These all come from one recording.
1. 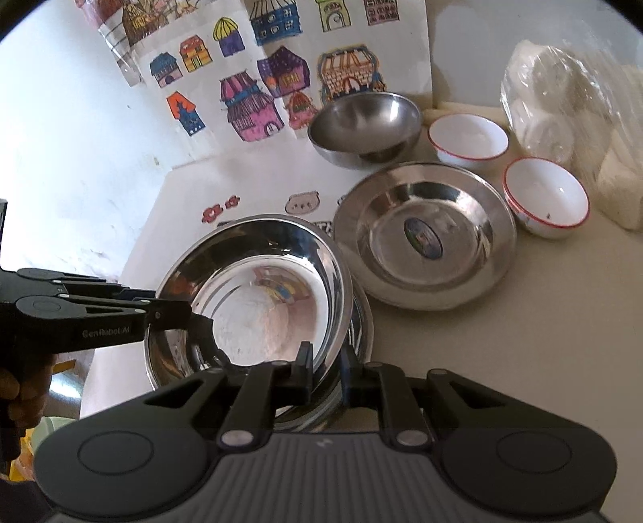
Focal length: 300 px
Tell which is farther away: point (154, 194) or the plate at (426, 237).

point (154, 194)

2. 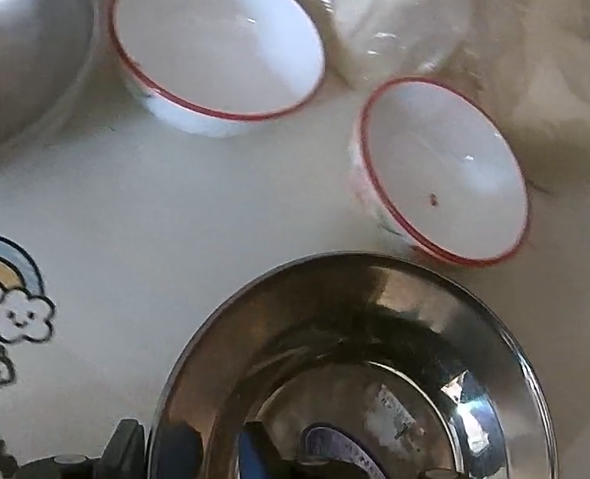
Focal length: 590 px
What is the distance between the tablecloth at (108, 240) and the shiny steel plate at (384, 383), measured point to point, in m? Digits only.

0.114

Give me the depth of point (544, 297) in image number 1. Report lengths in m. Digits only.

0.188

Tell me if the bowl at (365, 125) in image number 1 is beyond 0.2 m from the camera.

yes

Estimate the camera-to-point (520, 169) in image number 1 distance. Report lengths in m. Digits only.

0.223

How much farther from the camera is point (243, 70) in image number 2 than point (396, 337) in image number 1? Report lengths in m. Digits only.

0.040

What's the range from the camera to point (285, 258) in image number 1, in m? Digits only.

0.198

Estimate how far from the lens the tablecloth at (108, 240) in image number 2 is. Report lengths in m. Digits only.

0.209

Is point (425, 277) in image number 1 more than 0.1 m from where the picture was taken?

yes

